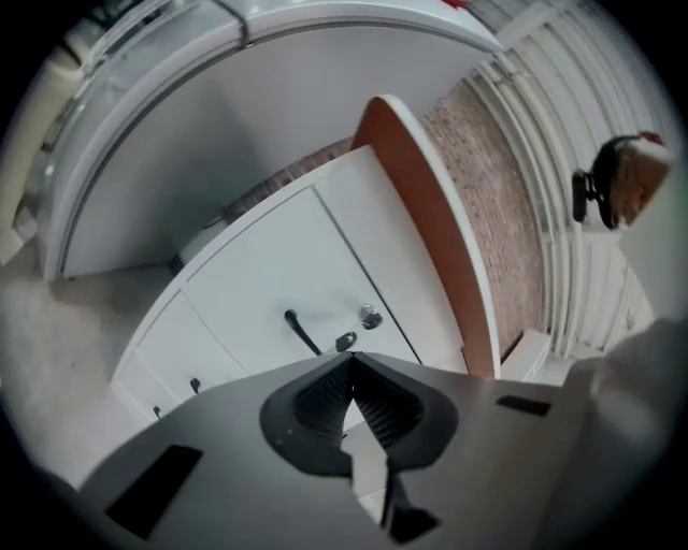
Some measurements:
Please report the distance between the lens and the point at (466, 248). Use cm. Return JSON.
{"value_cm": 13.0}
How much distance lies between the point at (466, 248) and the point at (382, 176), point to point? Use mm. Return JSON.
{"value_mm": 114}
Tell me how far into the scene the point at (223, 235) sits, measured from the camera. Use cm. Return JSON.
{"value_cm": 13.9}
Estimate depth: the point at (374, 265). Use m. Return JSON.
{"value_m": 0.175}
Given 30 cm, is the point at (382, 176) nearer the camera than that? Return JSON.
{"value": true}
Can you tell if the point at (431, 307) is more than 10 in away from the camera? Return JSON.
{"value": false}
